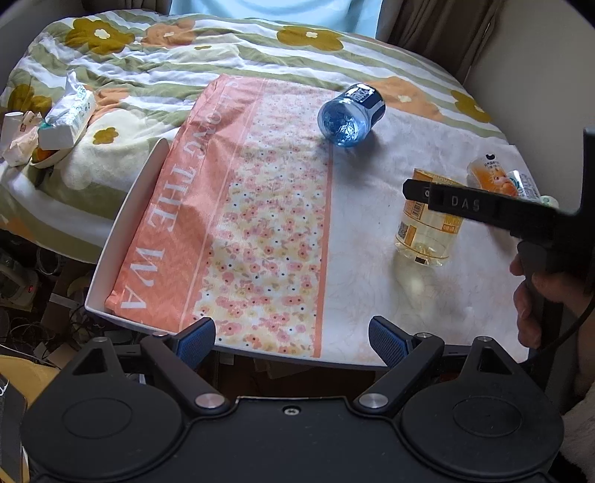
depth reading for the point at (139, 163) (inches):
19.1
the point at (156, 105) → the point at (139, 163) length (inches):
9.8
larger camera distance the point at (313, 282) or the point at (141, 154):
point at (141, 154)
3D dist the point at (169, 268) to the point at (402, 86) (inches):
37.5
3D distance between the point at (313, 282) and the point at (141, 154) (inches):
18.8
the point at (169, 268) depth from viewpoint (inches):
9.0
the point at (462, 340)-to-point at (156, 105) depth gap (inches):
14.1
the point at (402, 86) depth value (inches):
30.5
